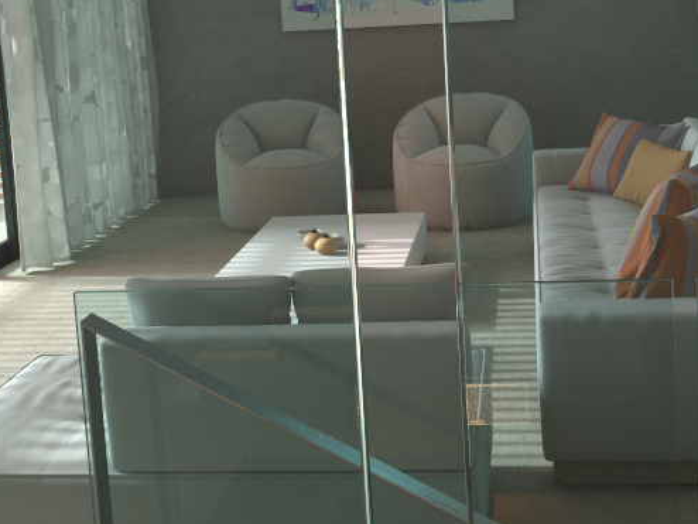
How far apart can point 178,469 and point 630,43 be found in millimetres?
280

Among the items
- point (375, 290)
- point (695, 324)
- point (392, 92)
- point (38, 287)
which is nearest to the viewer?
point (695, 324)

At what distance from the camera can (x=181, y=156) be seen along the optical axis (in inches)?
21.7

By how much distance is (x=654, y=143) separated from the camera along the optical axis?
521 millimetres

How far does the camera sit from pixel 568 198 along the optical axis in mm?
532

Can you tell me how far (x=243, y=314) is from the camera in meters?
0.56

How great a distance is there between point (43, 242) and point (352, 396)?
16 cm

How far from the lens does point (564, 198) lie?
53cm

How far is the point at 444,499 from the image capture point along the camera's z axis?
8.71 feet

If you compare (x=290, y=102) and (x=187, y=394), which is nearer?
(x=290, y=102)

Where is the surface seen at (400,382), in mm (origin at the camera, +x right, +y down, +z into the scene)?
(114, 263, 2809)

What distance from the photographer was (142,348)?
575 mm

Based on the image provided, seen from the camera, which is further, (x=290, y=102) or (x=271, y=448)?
(x=271, y=448)

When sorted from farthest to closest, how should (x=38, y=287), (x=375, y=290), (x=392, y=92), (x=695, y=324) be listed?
(x=392, y=92), (x=375, y=290), (x=38, y=287), (x=695, y=324)

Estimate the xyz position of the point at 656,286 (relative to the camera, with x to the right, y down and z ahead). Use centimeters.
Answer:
(13, 1, 54)

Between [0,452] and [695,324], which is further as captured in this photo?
[0,452]

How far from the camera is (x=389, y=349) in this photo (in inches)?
110

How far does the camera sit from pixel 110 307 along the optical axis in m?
0.57

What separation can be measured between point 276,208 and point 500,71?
0.12 m

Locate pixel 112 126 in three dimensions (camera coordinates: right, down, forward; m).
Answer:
(-0.11, -0.06, 0.55)

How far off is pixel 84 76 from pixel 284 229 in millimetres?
112

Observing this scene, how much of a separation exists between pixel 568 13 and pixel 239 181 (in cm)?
16

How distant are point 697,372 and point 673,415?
0.07ft
